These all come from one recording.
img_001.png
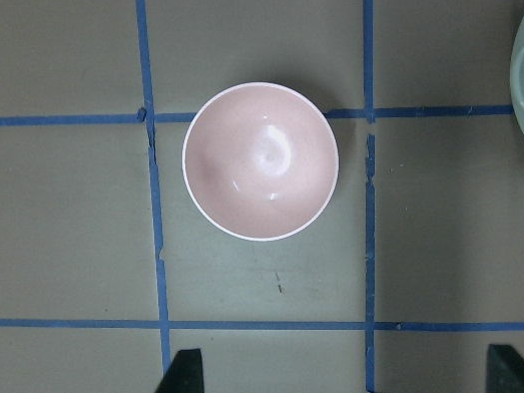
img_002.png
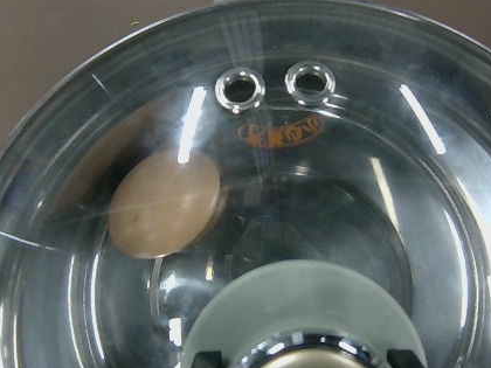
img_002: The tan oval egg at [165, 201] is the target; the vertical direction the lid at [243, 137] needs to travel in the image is down.
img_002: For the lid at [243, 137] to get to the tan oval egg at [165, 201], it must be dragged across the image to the left.
